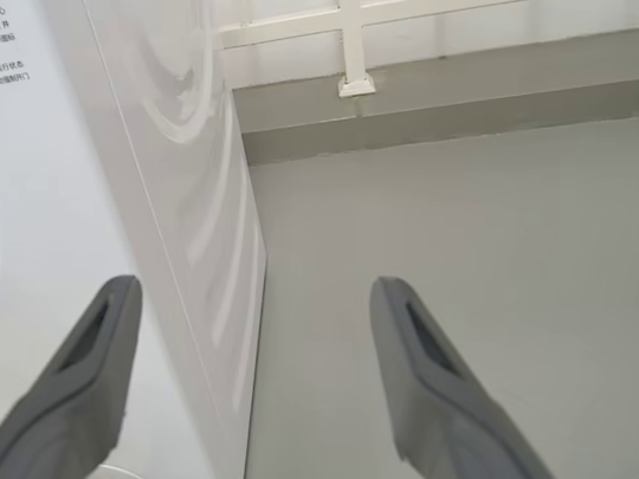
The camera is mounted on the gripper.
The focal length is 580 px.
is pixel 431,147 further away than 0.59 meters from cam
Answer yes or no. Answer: Yes
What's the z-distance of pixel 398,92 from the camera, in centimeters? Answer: Roughly 114.5 centimeters
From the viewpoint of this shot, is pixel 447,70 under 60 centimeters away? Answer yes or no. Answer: No
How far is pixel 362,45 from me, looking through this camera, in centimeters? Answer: Roughly 120.7 centimeters
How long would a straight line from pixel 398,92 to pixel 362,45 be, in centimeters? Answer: Roughly 14.6 centimeters
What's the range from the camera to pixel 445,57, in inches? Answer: Roughly 48.8 inches
